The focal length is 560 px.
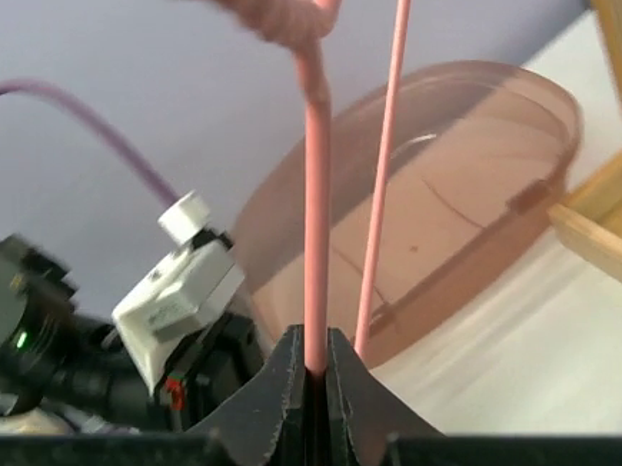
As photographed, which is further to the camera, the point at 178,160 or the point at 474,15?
the point at 474,15

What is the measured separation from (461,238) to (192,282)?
0.48 meters

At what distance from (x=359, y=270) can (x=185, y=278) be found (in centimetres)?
50.4

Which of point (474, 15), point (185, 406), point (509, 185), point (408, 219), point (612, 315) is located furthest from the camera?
point (474, 15)

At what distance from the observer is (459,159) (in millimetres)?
764

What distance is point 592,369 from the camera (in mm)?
479

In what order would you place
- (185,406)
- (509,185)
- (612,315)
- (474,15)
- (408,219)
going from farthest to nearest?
1. (474,15)
2. (408,219)
3. (509,185)
4. (612,315)
5. (185,406)

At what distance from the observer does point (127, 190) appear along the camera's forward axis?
0.74 m

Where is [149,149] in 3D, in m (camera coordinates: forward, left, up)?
(0.728, 0.207, 0.106)

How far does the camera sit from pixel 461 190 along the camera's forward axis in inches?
28.45

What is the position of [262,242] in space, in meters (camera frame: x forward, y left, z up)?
(0.772, 0.066, -0.013)

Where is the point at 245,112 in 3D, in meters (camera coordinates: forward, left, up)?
(0.752, 0.087, 0.159)

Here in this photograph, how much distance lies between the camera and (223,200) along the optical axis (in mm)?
799

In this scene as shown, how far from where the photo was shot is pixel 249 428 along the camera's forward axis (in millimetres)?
80

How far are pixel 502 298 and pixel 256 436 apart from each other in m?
0.55

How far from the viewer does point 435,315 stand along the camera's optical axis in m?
0.57

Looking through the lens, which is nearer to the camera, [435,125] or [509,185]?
[509,185]

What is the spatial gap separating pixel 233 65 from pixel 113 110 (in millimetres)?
158

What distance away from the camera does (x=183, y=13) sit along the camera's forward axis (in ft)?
2.21

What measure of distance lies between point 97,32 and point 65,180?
7.26 inches

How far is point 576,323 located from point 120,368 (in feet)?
1.36

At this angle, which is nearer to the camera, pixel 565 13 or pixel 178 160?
pixel 178 160

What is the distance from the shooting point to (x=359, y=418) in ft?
0.28
